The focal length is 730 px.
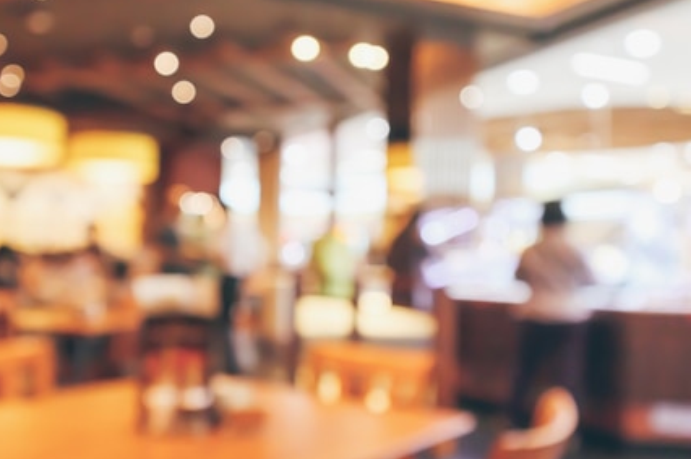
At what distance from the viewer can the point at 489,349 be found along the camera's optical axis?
6.23 m

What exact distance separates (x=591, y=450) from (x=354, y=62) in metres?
4.54

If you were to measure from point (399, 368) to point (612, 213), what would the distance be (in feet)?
13.9

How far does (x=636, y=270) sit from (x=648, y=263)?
101 mm

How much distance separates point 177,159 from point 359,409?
10.9 m

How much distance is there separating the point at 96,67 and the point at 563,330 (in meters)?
5.94

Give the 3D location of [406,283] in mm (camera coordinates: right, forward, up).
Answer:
(457, 5551, -407)

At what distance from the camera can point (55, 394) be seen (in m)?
2.41

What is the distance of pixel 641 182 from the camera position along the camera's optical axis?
626cm

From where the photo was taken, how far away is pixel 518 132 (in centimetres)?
692

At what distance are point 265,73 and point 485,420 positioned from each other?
4871 millimetres

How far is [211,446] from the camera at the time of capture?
6.06 feet

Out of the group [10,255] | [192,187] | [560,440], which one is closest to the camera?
[560,440]

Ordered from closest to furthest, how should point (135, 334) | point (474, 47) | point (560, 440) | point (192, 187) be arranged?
point (560, 440)
point (135, 334)
point (474, 47)
point (192, 187)

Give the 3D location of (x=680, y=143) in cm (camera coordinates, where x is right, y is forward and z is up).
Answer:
(280, 633, 72)

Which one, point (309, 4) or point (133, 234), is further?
point (133, 234)

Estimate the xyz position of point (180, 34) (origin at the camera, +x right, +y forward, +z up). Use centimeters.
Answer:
(-163, 711, 193)

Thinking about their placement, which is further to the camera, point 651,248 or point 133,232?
point 133,232

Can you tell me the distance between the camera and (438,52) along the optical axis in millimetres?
6288

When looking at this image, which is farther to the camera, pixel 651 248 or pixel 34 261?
pixel 34 261

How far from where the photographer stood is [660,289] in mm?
5969

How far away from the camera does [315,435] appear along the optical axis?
2.00m

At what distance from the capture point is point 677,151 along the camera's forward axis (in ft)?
20.8
